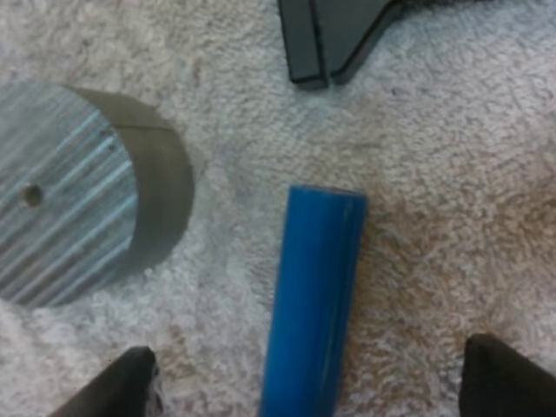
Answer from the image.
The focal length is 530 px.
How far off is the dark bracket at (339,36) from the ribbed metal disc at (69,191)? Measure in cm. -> approximately 6.6 cm
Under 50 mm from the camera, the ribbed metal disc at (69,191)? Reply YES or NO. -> NO
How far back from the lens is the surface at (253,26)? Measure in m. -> approximately 0.129 m
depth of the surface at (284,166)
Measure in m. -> approximately 0.131 m
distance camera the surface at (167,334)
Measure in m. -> approximately 0.141 m
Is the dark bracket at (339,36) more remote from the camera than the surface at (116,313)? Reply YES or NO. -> NO
